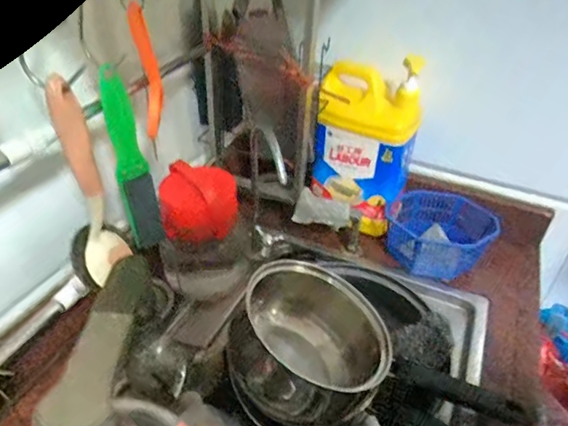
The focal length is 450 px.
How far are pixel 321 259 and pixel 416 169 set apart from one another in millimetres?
247

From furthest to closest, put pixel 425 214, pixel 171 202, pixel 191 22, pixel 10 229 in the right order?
1. pixel 425 214
2. pixel 191 22
3. pixel 171 202
4. pixel 10 229

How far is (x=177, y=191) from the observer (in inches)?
21.06

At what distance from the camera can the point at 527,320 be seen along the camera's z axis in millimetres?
673

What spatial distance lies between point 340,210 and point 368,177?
75 mm

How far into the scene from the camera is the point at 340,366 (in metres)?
0.566

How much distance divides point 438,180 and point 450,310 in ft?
0.783

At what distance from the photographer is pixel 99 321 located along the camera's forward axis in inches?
13.02

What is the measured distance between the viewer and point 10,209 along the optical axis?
445mm

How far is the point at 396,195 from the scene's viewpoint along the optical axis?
2.288ft

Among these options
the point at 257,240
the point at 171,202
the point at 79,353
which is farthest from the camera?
the point at 257,240

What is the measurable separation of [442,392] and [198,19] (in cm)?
54.5

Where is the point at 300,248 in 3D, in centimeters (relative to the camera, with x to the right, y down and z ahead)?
(2.6, 5.8, 71.9)

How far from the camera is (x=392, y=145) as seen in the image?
0.639 meters

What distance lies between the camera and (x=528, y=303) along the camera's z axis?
0.692 meters

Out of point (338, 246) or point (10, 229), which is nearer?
point (10, 229)

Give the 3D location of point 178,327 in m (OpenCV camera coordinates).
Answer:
(-0.140, 0.152, 0.599)

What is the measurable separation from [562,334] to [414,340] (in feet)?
0.900

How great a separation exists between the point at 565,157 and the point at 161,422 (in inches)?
26.99

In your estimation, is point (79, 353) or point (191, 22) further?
point (191, 22)

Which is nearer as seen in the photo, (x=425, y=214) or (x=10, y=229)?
(x=10, y=229)

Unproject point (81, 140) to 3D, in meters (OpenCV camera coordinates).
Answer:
(-0.182, -0.065, 0.407)

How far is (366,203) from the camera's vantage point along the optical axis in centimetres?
72.1
